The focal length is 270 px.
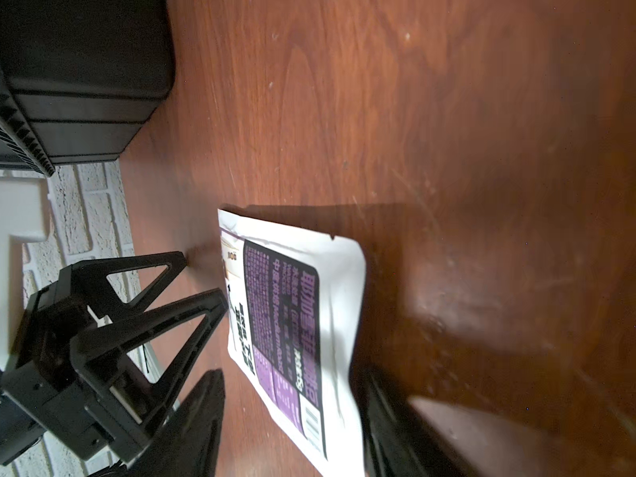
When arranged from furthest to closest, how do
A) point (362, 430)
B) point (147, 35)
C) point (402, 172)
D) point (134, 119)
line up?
point (134, 119) → point (147, 35) → point (362, 430) → point (402, 172)

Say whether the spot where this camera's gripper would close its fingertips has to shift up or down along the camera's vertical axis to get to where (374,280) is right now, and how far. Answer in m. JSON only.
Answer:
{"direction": "up", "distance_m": 0.037}

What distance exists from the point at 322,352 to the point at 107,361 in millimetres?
122

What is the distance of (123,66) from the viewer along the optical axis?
0.155m

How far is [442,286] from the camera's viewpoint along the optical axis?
2.84 inches

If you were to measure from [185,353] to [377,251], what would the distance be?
15.7 cm

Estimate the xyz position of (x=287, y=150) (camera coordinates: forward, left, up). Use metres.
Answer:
(0.107, 0.013, 0.033)

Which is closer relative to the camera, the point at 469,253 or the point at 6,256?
the point at 469,253

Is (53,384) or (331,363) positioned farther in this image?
(53,384)

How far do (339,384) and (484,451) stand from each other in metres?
0.044

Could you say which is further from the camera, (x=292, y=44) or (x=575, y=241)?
(x=292, y=44)

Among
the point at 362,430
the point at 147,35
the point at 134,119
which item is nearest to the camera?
the point at 362,430

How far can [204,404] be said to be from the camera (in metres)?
0.076

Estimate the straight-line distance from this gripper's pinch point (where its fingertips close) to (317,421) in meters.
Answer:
0.032

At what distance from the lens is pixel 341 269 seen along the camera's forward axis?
0.304ft

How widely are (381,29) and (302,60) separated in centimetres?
3.1

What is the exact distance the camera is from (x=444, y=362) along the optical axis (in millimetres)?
76

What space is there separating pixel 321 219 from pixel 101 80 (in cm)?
16.8

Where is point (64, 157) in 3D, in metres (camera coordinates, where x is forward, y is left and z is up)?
(0.326, 0.340, 0.101)

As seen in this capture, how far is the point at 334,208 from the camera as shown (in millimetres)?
94

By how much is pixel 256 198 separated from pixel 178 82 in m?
0.113

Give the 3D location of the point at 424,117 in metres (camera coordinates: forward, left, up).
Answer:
(0.068, -0.026, 0.028)

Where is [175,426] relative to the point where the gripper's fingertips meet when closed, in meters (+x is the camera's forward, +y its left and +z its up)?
(-0.028, 0.029, 0.003)

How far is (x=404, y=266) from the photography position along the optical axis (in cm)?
7.9

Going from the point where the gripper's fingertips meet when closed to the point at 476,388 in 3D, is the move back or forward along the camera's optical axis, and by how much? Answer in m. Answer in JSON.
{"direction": "back", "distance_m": 0.024}

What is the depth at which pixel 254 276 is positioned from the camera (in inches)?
5.36

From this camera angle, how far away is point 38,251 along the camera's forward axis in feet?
1.473
